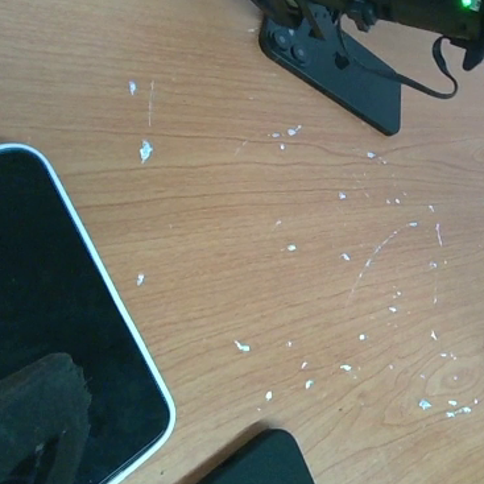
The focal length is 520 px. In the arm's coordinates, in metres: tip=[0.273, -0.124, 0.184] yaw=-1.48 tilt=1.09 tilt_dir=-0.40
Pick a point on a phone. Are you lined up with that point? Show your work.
Phone: at (8, 288)
Spot straight below the gripper: (45, 420)
Error right in the image: about -0.029 m
Error up in the image: about 0.049 m
Image right, in the arm's axes = (cos(yaw), sin(yaw)) = (cos(-1.48), sin(-1.48)) = (0.091, -0.996)
Image up, in the arm's axes = (-sin(yaw), cos(yaw)) = (0.996, 0.091)
Move = error right * image right + error up * image up = -0.029 * (0.091, -0.996) + 0.049 * (0.996, 0.091) = (0.046, 0.033) m
Goal = tip + move = (0.273, -0.124) + (0.046, 0.033) = (0.319, -0.091) m
Distance to move = sqrt(0.046^2 + 0.033^2) = 0.057 m
Lined up (within 0.02 m)? 0.057 >= 0.02, so no
